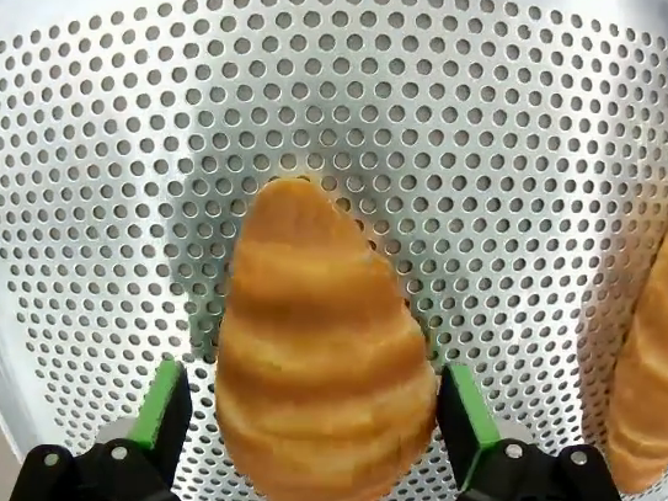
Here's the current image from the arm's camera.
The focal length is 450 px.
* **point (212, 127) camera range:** 126 mm
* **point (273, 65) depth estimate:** 120 mm
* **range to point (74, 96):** 119 mm
